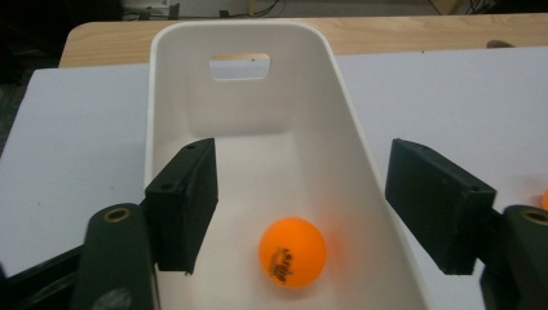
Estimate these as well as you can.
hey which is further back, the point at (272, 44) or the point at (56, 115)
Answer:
the point at (56, 115)
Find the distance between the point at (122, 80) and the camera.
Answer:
26.1 centimeters
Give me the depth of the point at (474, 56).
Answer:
33.3 centimeters
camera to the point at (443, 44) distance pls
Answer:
37.9 centimeters
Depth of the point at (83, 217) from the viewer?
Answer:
19.4 centimeters
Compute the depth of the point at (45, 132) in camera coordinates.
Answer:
22.7 centimeters
